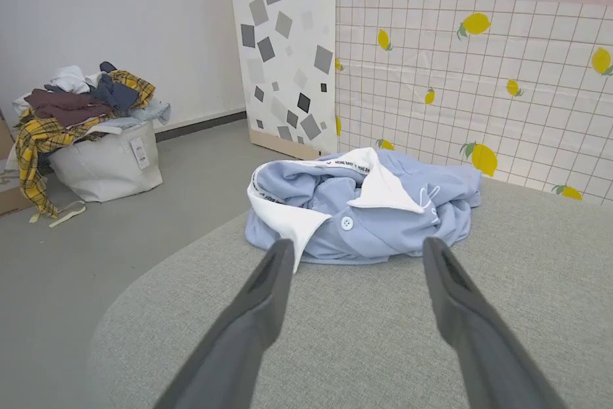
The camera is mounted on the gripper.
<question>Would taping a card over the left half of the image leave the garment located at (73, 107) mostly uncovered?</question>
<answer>no</answer>
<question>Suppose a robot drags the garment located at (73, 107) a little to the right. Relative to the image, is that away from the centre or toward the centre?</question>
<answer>toward the centre</answer>
